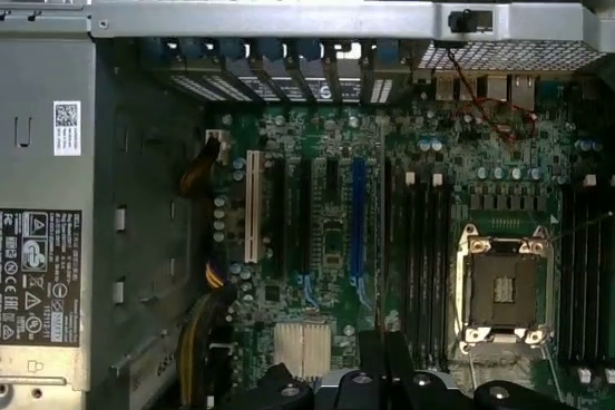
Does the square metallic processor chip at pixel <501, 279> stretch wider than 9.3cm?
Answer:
No.
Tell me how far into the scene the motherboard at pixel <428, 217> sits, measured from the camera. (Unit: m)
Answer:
0.344
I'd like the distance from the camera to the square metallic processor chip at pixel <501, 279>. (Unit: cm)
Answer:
34.5
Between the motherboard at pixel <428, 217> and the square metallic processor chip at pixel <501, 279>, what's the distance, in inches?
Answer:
3.0
